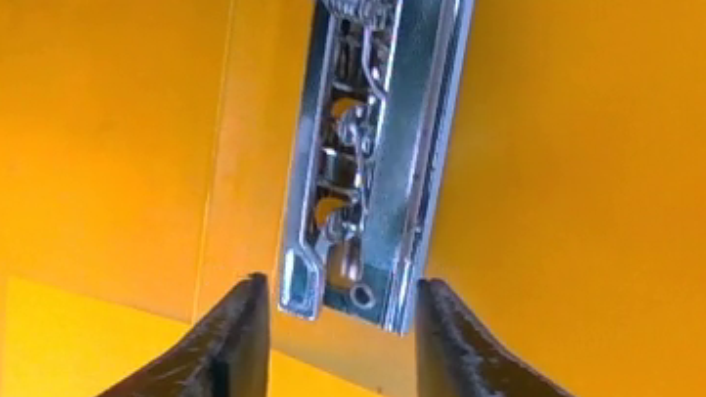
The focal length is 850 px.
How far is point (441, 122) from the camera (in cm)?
17.2
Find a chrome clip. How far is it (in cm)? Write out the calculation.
Position in the image: (388, 79)
Edge pixels: (306, 66), (456, 92)
Size in pixels = √((456 - 306)² + (92 - 66)²) = 152 px
Actual size ≈ 3.1 cm
Depth = focal length · actual size / size in pixels = 850 · 3.1 / 152 = 17.3 cm
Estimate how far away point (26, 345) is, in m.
0.219
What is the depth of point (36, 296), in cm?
21.5
